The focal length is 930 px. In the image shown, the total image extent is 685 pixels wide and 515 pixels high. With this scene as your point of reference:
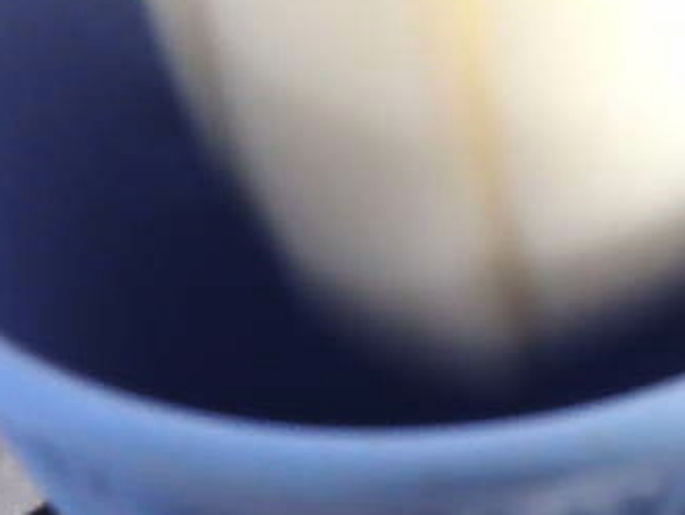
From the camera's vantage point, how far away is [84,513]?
67 mm

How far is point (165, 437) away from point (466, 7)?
0.064m

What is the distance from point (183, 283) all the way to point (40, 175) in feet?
0.088

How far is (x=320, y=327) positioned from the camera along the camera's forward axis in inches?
5.23

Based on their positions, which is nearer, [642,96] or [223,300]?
[642,96]

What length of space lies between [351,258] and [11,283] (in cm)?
4.6

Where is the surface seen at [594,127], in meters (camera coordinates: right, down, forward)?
(0.029, -0.015, 0.106)

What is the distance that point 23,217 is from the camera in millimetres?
93

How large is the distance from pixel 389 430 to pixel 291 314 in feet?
0.083

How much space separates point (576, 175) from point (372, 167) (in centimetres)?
2.5

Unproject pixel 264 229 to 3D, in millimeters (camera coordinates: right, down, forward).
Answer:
(-10, -4, 124)

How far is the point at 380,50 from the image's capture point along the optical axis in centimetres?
10.6

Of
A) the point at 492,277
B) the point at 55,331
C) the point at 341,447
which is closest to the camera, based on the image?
the point at 341,447

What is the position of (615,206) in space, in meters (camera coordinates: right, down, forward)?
(0.033, -0.006, 0.110)

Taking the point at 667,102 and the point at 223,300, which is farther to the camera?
the point at 223,300

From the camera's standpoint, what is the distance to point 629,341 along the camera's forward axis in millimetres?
121

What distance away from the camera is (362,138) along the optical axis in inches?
4.42

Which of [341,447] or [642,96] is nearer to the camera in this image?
[341,447]

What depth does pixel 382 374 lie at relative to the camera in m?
0.135

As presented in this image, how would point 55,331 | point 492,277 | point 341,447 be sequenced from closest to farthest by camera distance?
point 341,447 < point 55,331 < point 492,277

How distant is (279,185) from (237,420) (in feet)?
0.113

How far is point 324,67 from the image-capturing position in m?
0.109

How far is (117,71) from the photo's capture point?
0.340ft
